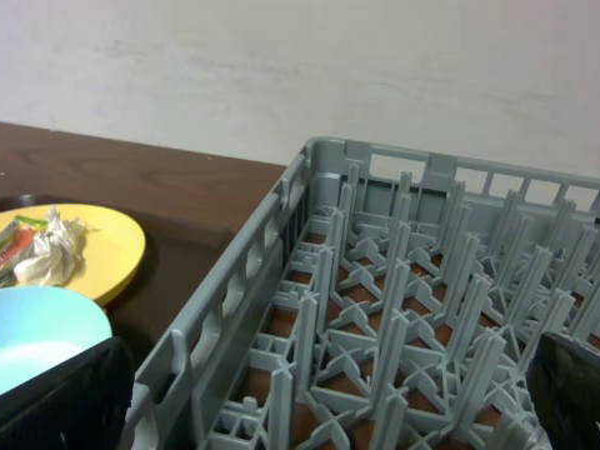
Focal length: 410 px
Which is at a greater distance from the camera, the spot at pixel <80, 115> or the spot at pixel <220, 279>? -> spot at pixel <80, 115>
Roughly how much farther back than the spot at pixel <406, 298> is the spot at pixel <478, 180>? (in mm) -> 110
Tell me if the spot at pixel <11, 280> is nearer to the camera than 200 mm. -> no
